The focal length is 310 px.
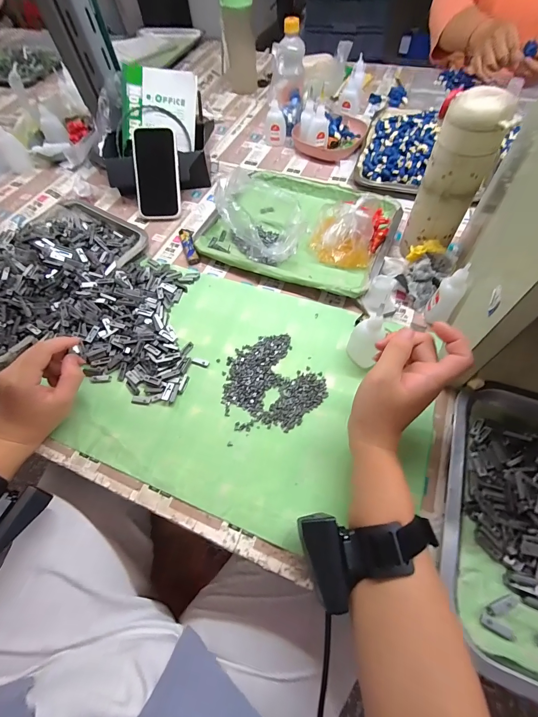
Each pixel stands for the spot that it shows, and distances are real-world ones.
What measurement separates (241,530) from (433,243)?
17.31 inches

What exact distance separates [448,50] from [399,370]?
41.21 inches

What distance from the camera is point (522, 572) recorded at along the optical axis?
27.6 centimetres

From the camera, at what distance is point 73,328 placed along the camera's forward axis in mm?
438

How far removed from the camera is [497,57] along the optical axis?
0.679 meters

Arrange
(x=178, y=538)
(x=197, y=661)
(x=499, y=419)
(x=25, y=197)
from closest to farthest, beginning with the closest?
(x=197, y=661) < (x=499, y=419) < (x=178, y=538) < (x=25, y=197)

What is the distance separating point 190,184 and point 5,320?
0.399m

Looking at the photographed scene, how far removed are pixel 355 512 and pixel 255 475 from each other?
0.111 metres

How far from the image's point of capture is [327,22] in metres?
1.677

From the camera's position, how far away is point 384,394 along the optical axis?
0.277 meters

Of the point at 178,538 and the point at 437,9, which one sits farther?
the point at 437,9

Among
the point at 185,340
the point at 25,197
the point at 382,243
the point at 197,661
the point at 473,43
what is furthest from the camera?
the point at 473,43

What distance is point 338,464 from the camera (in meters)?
0.338

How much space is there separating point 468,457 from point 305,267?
13.26 inches

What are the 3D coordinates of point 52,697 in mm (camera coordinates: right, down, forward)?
(-186, 291, 267)

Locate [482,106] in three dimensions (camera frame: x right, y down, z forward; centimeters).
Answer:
(22.3, -26.3, 32.5)

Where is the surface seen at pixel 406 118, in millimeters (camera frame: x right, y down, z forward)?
(299, -521, 676)

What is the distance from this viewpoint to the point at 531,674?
0.241m

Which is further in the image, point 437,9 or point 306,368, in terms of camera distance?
point 437,9

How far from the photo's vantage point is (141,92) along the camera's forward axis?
0.624 m

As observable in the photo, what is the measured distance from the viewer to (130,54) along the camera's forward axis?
1.032m

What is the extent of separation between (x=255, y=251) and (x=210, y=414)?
26.3 cm

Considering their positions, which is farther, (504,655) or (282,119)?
(282,119)
